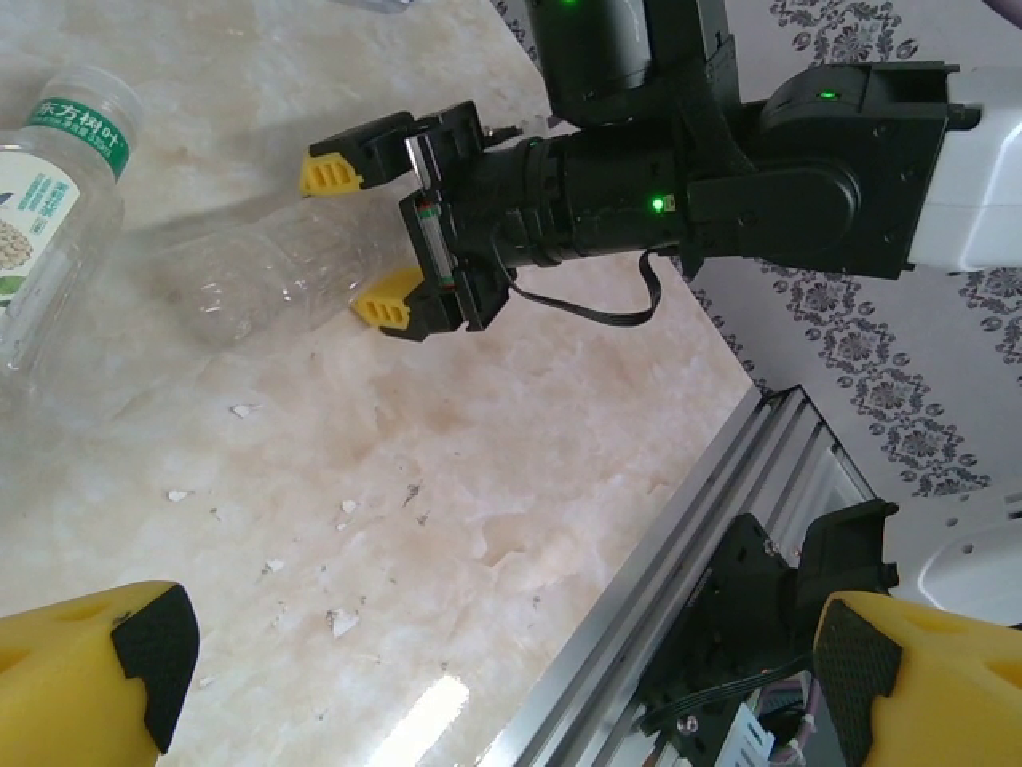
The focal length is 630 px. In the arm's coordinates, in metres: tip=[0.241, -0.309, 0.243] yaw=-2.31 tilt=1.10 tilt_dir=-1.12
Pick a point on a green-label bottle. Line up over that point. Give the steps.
Green-label bottle: at (45, 198)
Going straight down, the gripper lands at: (174, 698)
Offset right in the picture ~ -0.101 m
Offset up in the picture ~ 0.166 m
Picture right, in the arm's axes = (cos(yaw), sin(yaw)) = (cos(-2.31), sin(-2.31)) = (-0.674, -0.739)
Picture up, in the arm's axes = (-sin(yaw), cos(yaw)) = (0.739, -0.674)
Move = offset right * picture right + offset up * picture up = -0.101 * (-0.674, -0.739) + 0.166 * (0.739, -0.674) = (0.191, -0.037) m
Target = tip + move = (0.241, -0.309) + (0.191, -0.037) = (0.432, -0.346) m
Distance to move = sqrt(0.191**2 + (-0.037)**2) = 0.195 m
Lined up before moving (within 0.02 m)? 0.195 >= 0.02, so no
